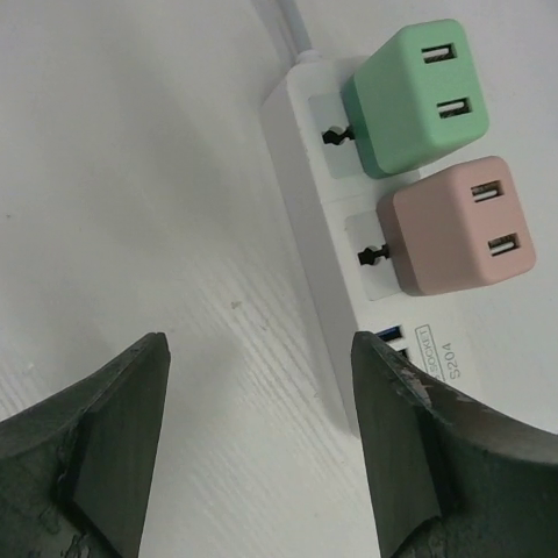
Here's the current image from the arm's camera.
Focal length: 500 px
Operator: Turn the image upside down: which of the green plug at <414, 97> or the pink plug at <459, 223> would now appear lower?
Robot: The green plug.
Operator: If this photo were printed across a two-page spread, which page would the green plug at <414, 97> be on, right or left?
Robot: Right.
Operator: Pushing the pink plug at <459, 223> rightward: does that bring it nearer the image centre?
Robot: No.
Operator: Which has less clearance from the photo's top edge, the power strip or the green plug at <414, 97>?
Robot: The green plug.
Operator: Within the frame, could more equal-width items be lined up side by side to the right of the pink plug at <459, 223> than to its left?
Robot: No.
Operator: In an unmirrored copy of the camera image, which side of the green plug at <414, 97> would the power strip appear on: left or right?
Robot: Left.
